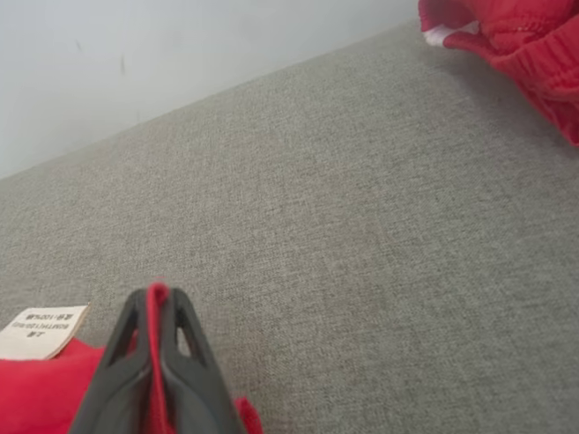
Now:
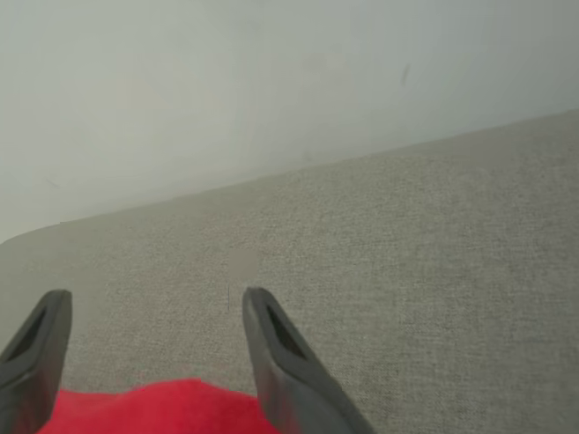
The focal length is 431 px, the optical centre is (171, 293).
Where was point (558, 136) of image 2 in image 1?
[206, 110]
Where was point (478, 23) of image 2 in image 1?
[166, 6]
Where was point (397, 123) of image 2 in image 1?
[126, 105]
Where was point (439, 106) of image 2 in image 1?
[156, 86]
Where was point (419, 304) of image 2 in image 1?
[67, 287]
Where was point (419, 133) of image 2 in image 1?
[147, 113]
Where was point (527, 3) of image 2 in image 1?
out of view
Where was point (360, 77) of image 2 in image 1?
[78, 62]
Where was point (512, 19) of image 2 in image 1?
[193, 2]
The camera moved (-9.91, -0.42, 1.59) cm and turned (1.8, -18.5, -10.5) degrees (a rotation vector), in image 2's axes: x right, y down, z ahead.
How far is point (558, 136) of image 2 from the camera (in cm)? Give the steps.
In image 1: (206, 110)
Lens distortion: too large to triangulate
Depth ~ 24.8 cm
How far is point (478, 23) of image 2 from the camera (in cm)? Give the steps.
In image 1: (166, 6)
Lens distortion: too large to triangulate
Depth ~ 35.9 cm
